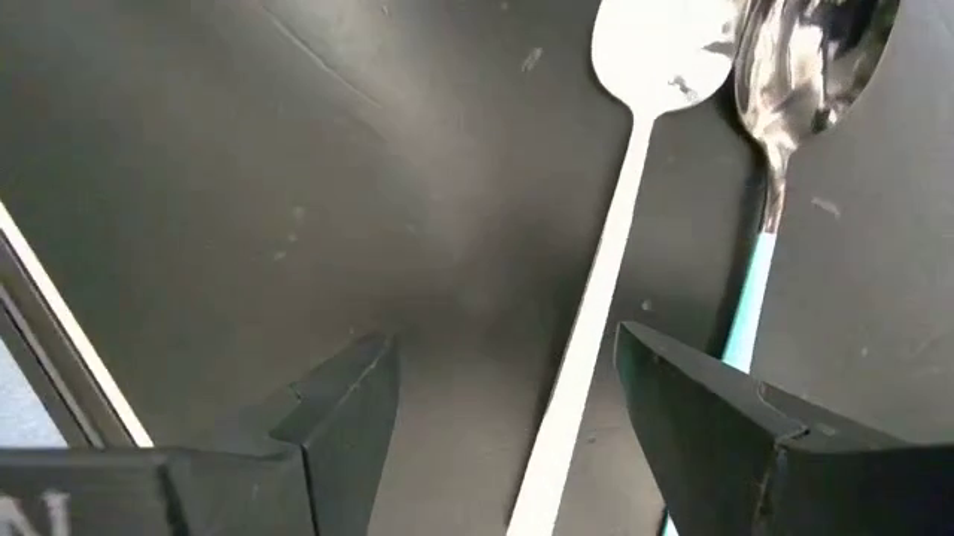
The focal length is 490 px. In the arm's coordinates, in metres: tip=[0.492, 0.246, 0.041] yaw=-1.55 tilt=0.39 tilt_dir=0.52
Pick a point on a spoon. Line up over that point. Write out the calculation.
Spoon: at (664, 39)
Where the gripper would land: (532, 326)
Error right in the picture ≈ 0.036 m
Error up in the picture ≈ 0.079 m
Picture right, in the arm's axes = (cos(yaw), sin(yaw)) = (cos(-1.55), sin(-1.55)) = (0.021, -1.000)
Picture up, in the arm's axes = (-sin(yaw), cos(yaw)) = (1.000, 0.021)
Move = error right × picture right + error up × picture up = 0.036 × (0.021, -1.000) + 0.079 × (1.000, 0.021) = (0.080, -0.034) m
Target = tip + move = (0.492, 0.246) + (0.080, -0.034) = (0.572, 0.212) m
Length of the move = √(0.080² + (-0.034)²) = 0.087 m
Lined up before the move (within 0.02 m)? 0.087 ≥ 0.02, so no
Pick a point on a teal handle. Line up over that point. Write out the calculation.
Teal handle: at (740, 344)
Where the gripper would land: (532, 326)
Error right in the picture ≈ 0.056 m
Error up in the picture ≈ -0.004 m
Picture right, in the arm's axes = (cos(yaw), sin(yaw)) = (cos(-1.55), sin(-1.55)) = (0.021, -1.000)
Picture up, in the arm's axes = (-sin(yaw), cos(yaw)) = (1.000, 0.021)
Move = error right × picture right + error up × picture up = 0.056 × (0.021, -1.000) + (-0.004) × (1.000, 0.021) = (-0.003, -0.056) m
Target = tip + move = (0.492, 0.246) + (-0.003, -0.056) = (0.489, 0.190) m
Length of the move = √((-0.003)² + (-0.056)²) = 0.056 m
Lined up before the move (within 0.02 m)? 0.056 ≥ 0.02, so no
